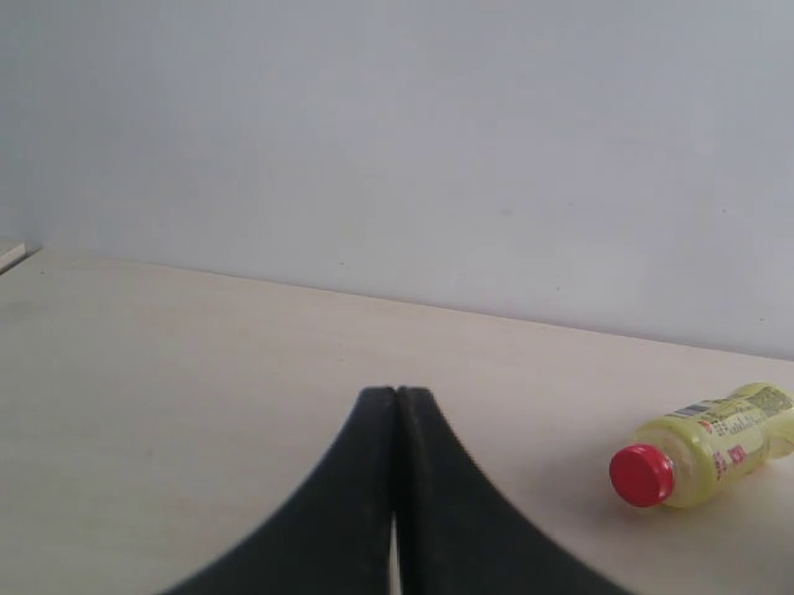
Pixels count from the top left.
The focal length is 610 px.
From the wrist camera, does the yellow bottle at (709, 445) show up left or right of the gripper?
Answer: right
In the direction the gripper is pointing, how far off is the yellow bottle at (709, 445)? I need it in mm. Roughly is fine. Just the number.
Answer: 263
